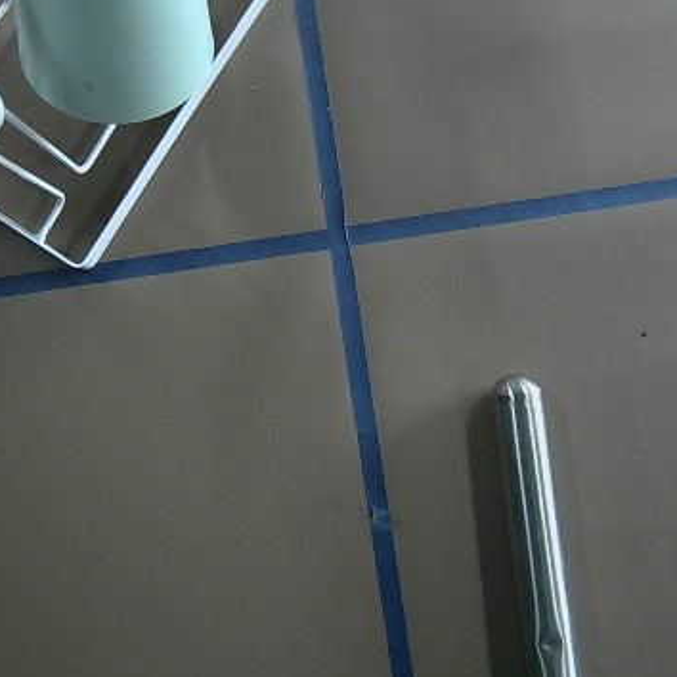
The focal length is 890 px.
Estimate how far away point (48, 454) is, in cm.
42.6
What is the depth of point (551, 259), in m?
0.424
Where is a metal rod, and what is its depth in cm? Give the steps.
Position in the image: (536, 563)
Edge pixels: (513, 559), (562, 552)
Span in pixels = sqrt((562 - 513)**2 + (559 - 552)**2) = 49 px
Physical span ~ 2.2 cm
Depth = focal length * physical span / span in pixels = 890 * 2.2 / 49 = 40.0 cm
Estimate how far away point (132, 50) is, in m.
0.316
